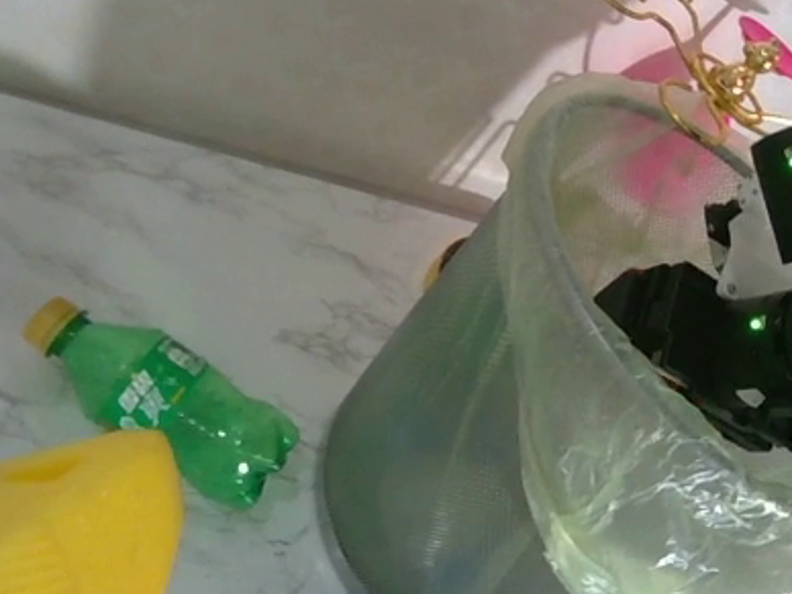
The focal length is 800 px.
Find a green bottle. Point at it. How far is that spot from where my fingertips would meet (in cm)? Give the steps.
Where the fingertips would meet: pixel (525, 476), depth ≈ 9.5 cm
Green bottle: pixel (137, 378), depth ≈ 43.3 cm
Forward = object depth - fingertip depth = 43.3 - 9.5 = 33.8 cm
Right of the fingertips ≈ -20.8 cm
Down from the fingertips ≈ 5.3 cm
Distance = √(forward² + right² + down²) = √(33.8² + (-20.8)² + 5.3²) = 40.0 cm
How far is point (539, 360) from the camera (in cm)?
34.7
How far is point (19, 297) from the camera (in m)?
0.481
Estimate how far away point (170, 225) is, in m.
0.576
